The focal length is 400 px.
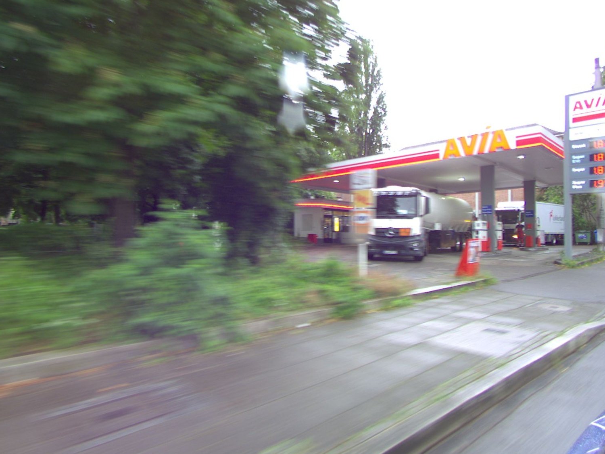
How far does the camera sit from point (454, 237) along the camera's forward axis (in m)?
23.2

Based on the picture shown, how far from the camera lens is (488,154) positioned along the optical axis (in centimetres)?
2029

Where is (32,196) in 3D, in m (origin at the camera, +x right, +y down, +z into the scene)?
(-3.99, -0.44, 5.73)

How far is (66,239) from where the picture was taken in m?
10.0

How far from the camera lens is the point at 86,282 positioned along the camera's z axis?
4.20 metres

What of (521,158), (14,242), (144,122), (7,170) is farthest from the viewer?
(521,158)

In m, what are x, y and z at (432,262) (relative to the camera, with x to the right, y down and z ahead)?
(5.05, 1.33, 15.88)

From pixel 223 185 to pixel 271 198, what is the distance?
2.02 metres

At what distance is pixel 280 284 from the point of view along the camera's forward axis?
6753mm

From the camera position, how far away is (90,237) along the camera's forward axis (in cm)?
1110

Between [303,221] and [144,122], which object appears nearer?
[144,122]

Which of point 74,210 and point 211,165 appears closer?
point 74,210

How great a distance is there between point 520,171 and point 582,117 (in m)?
8.30

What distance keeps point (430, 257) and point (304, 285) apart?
13.3 metres

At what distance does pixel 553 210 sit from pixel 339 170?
2201 cm

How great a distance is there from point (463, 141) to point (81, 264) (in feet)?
58.0

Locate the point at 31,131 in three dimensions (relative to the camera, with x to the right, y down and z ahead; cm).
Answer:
(-392, -132, 558)

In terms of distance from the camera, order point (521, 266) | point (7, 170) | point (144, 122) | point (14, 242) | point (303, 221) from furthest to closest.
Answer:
point (303, 221) → point (521, 266) → point (7, 170) → point (14, 242) → point (144, 122)

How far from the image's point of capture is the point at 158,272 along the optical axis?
4.40 meters

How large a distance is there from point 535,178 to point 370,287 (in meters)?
24.8

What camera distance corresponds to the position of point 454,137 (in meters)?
19.9

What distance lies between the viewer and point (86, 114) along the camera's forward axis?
5.16 metres

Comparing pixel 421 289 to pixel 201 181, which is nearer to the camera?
pixel 421 289
